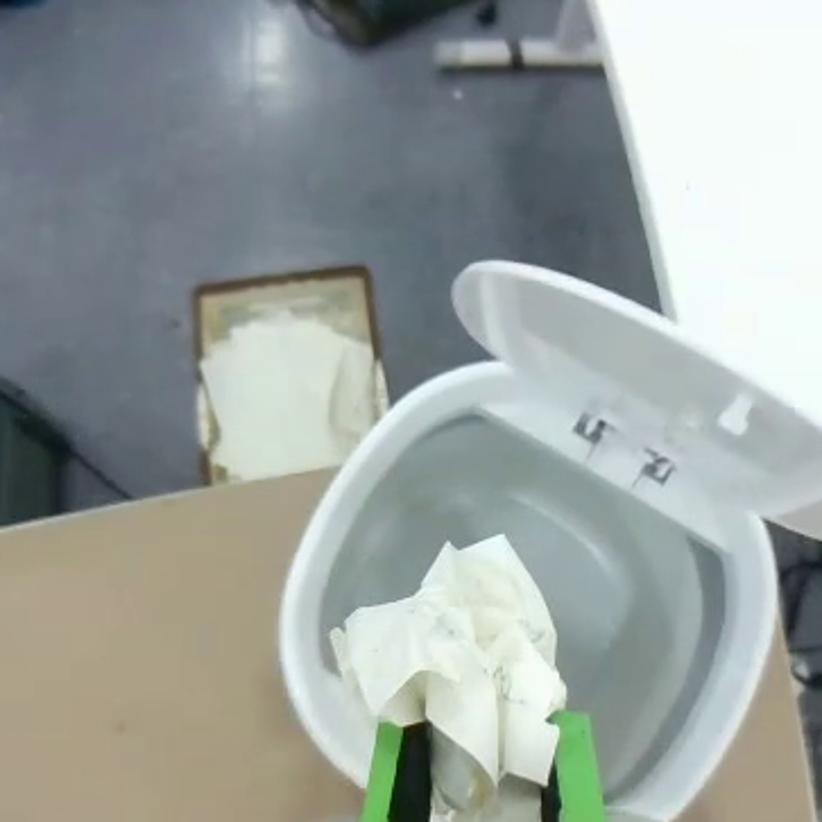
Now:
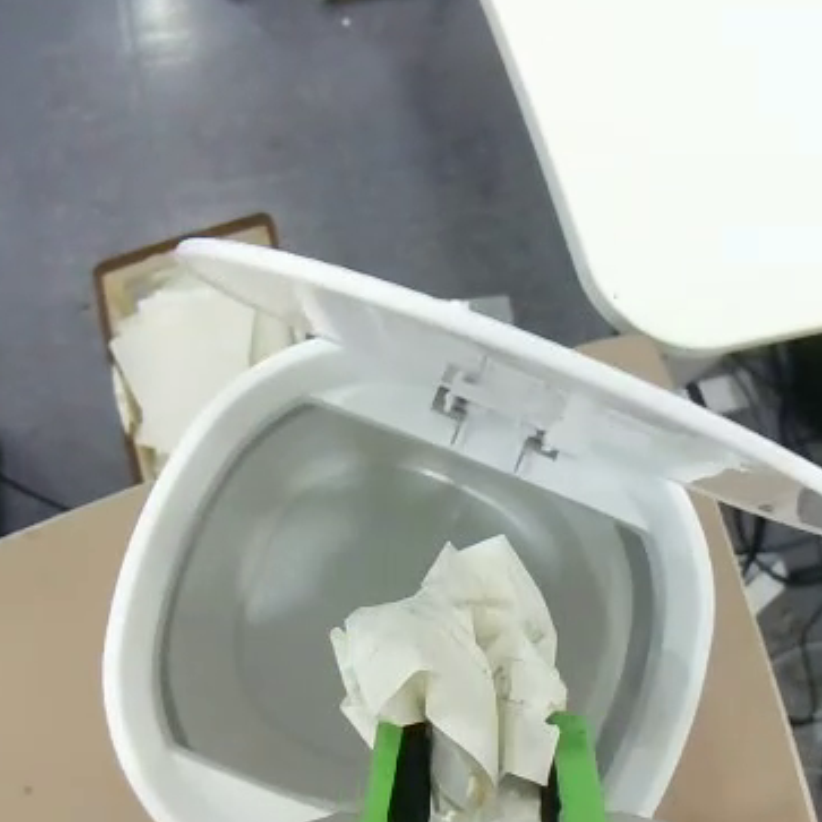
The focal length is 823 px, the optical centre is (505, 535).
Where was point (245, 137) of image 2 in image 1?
[349, 189]
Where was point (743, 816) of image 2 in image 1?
out of view
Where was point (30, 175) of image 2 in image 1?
[139, 190]
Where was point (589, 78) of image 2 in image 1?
[701, 188]
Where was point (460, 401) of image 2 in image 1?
[601, 425]
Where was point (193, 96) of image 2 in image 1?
[304, 141]
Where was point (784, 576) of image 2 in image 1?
[806, 677]
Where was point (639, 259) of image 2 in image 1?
[726, 350]
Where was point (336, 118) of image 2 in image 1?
[437, 185]
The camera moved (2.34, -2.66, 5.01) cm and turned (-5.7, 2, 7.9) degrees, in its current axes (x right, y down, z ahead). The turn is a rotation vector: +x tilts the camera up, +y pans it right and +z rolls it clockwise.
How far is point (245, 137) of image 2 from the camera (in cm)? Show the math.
Match in image 1: (349, 189)
Lens distortion: too large to triangulate
Depth by eye ≈ 118.7 cm
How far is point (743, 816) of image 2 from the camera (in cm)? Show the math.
Match in image 1: out of view, so can't triangulate
Depth by eye ≈ 32.6 cm
